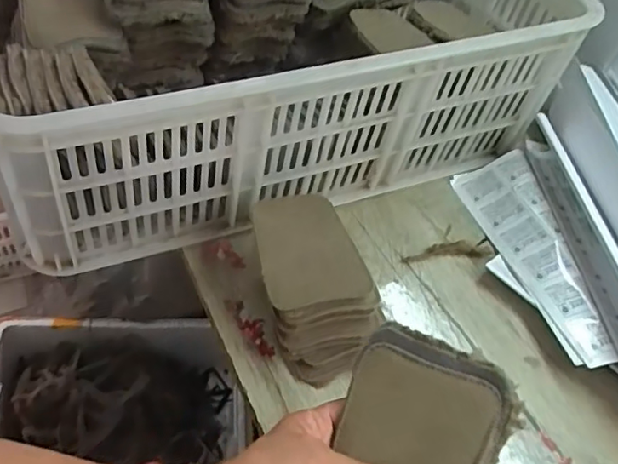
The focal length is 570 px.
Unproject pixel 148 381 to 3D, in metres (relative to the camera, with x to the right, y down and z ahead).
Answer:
(-0.251, 0.229, 0.886)

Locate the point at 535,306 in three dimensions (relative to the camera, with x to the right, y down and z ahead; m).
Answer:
(0.217, 0.070, 0.591)

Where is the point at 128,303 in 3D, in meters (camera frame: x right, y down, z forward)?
(-0.290, 0.112, 0.899)

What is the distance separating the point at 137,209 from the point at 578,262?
1.449 ft

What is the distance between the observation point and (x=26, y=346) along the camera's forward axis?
0.953 metres

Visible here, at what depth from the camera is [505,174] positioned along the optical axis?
0.687 metres

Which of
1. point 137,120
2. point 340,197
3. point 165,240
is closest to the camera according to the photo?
point 137,120

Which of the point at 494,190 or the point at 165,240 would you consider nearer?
the point at 165,240

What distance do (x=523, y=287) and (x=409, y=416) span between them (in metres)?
0.274

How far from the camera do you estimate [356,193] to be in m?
0.653

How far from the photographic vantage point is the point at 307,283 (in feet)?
1.568

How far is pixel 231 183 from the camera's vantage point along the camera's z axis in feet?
1.757

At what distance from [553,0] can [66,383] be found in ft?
2.667

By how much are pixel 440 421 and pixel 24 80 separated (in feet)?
1.272

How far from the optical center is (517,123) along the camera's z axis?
0.696 metres

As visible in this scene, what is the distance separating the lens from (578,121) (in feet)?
2.348

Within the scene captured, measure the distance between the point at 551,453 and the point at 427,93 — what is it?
1.084 ft

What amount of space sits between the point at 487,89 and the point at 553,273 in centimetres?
19.6

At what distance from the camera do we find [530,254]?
0.623 m

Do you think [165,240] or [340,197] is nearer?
[165,240]

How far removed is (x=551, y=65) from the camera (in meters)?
0.628

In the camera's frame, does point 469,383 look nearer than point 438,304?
Yes

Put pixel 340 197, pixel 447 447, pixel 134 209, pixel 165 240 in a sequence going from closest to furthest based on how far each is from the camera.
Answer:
1. pixel 447 447
2. pixel 134 209
3. pixel 165 240
4. pixel 340 197
